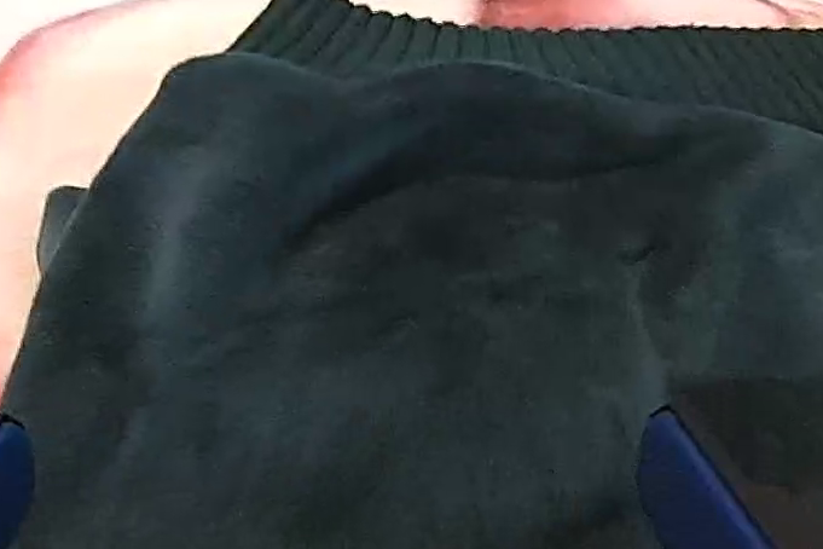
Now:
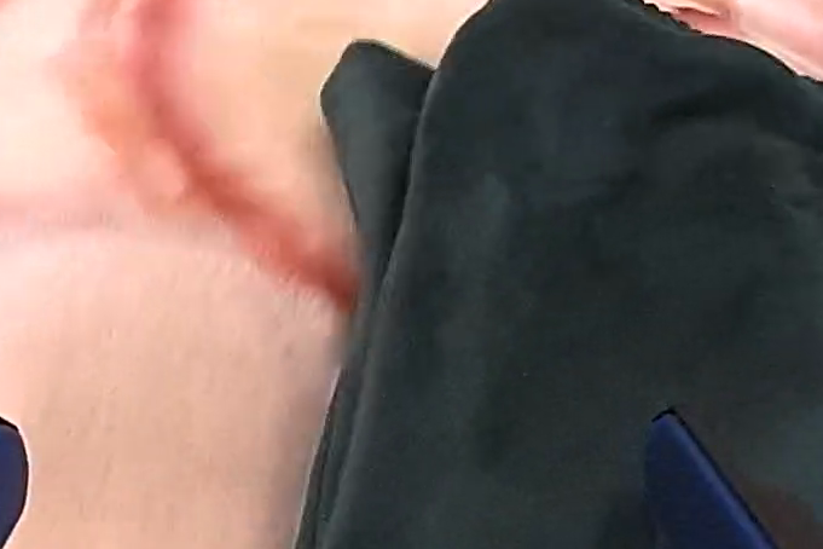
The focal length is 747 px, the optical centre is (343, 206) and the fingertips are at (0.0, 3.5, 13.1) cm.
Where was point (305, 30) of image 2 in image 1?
[54, 171]
